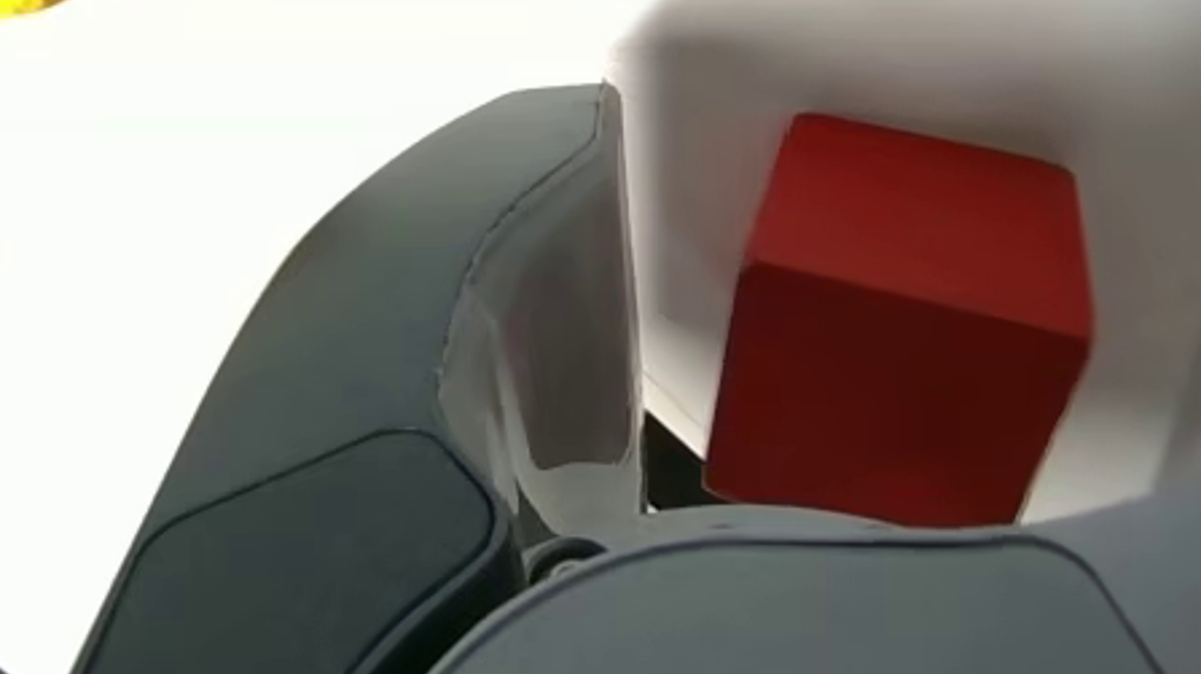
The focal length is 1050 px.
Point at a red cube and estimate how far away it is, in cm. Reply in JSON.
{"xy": [898, 320], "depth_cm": 12.1}
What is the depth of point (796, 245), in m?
0.125
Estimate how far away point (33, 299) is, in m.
0.232
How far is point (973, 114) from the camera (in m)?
0.147
